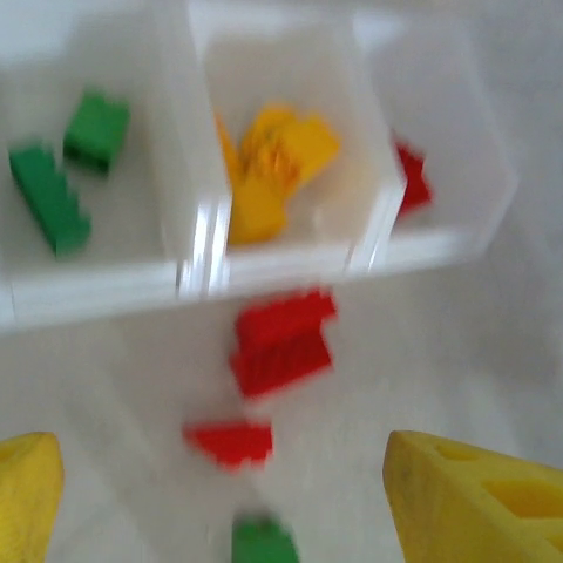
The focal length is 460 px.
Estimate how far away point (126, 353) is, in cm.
28.8
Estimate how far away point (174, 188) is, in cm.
27.8
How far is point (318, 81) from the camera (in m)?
0.328
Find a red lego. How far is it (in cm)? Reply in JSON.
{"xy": [233, 442], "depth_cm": 26.3}
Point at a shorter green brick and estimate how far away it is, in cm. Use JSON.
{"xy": [260, 540], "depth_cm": 25.8}
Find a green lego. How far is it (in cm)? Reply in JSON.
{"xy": [96, 134], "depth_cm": 28.5}
